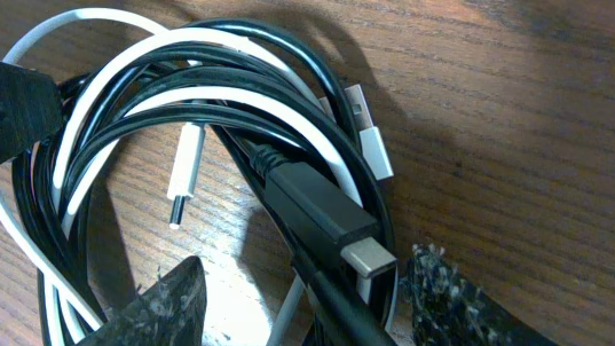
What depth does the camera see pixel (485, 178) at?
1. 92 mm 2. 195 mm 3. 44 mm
1. 92 mm

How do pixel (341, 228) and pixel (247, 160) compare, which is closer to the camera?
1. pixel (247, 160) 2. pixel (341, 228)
2. pixel (341, 228)

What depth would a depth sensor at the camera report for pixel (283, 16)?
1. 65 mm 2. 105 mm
2. 105 mm

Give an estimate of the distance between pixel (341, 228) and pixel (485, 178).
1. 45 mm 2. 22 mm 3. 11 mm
1. 45 mm

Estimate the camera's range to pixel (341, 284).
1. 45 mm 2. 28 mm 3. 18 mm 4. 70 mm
4. 70 mm

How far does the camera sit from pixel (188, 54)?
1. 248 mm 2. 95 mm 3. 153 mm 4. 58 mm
2. 95 mm

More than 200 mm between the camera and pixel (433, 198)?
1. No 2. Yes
1. No

